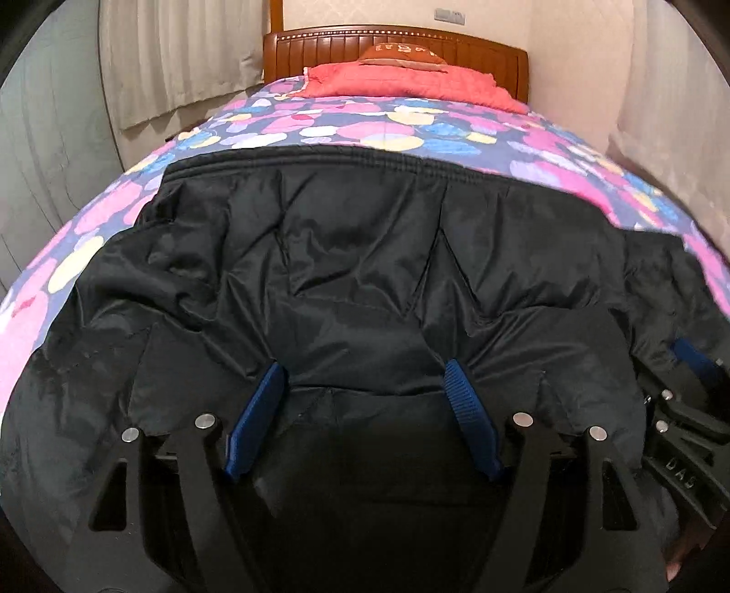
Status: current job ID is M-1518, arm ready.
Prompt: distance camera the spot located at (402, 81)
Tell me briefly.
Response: Approximately 835 mm.

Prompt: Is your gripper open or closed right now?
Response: My gripper is open, with its fingers spread apart.

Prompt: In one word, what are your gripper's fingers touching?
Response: Fabric

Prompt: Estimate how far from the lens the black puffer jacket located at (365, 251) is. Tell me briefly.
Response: Looks like 124 mm.

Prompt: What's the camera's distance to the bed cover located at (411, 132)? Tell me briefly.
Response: Close to 434 mm.

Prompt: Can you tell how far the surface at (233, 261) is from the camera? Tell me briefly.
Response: Depth: 122 mm.

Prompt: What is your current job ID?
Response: My current job ID is M-1518.

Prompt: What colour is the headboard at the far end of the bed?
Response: The headboard is brown.

